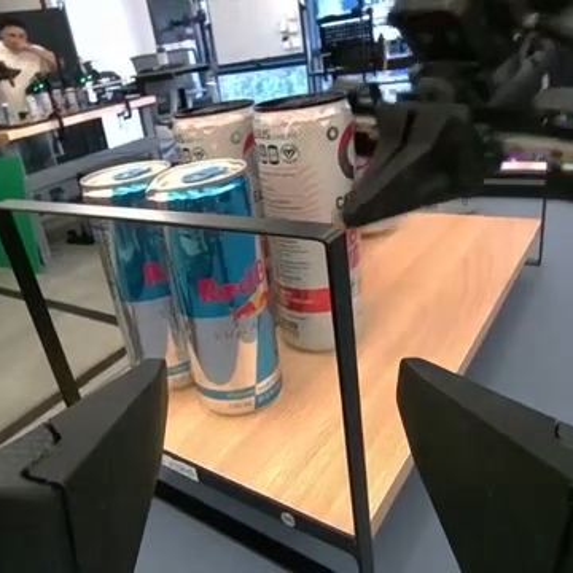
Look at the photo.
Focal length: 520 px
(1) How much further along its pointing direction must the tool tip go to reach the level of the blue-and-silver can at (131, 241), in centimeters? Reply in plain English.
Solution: 18.4 cm ahead.
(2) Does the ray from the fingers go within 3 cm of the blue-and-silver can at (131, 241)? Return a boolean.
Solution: false
